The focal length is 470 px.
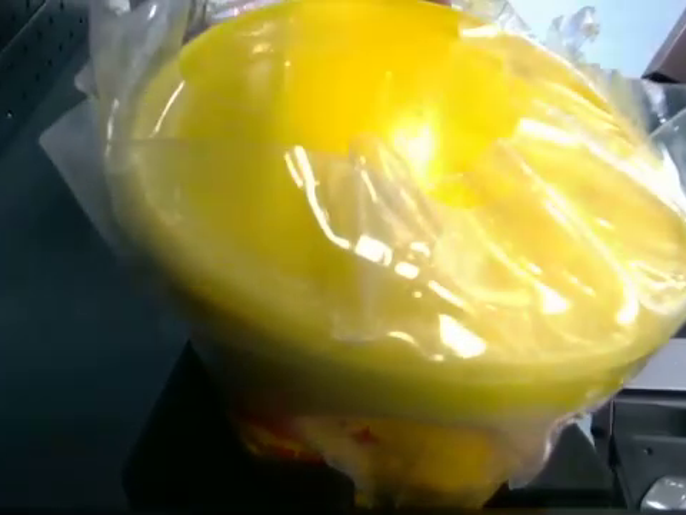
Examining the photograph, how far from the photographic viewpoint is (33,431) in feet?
0.708

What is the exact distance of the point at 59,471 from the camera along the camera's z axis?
0.679 ft

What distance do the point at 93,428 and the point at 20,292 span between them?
0.100 m

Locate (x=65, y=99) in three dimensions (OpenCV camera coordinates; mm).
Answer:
(-241, -137, 388)

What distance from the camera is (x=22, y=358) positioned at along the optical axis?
0.775ft

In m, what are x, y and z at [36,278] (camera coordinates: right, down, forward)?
(-0.185, 0.013, 0.267)

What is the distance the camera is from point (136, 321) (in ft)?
0.847

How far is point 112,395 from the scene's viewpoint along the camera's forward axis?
0.759 feet

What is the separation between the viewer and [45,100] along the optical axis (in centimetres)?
38.3

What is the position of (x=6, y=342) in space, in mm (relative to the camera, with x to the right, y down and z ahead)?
(-185, 47, 241)

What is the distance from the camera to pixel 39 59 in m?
0.376

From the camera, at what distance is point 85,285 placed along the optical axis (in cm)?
26.6

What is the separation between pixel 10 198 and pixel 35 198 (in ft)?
0.057

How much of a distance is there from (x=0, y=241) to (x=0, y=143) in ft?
0.317

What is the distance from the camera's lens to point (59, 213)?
301mm

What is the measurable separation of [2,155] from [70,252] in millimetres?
125
